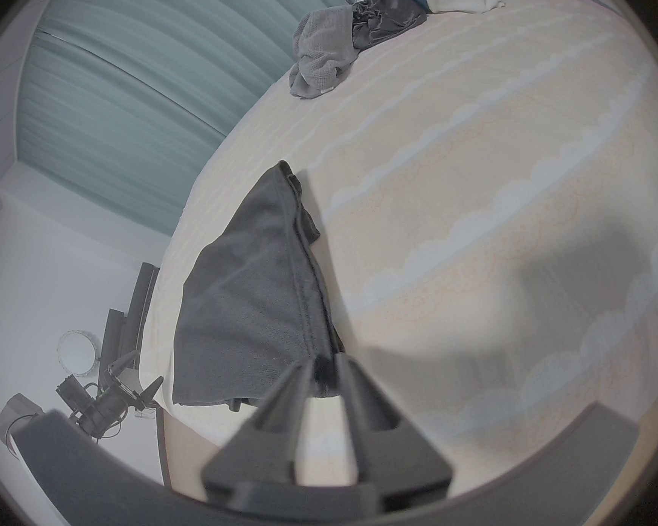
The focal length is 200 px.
distance from camera to pixel (309, 325)? Round it. Tell me briefly. Looks like 13 centimetres.
Checking: how far is pixel (385, 380) from my camera right now? Round it. Tell me briefly. Looks like 9 centimetres.
From the camera, how far is pixel (189, 416)? Round it. Tell me briefly. 20 centimetres from the camera.
